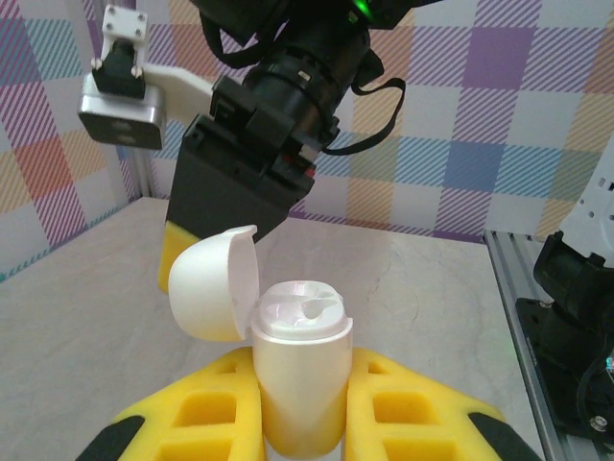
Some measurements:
Q1. I'm trying to figure out how much farther back pixel 346,263 is than pixel 131,399. Any idea?
A1. 0.223 m

Q2. closer one? pixel 125,288 / pixel 335,426
A2. pixel 335,426

Q3. What's the camera depth reading for pixel 371,18?
A3. 0.216 m

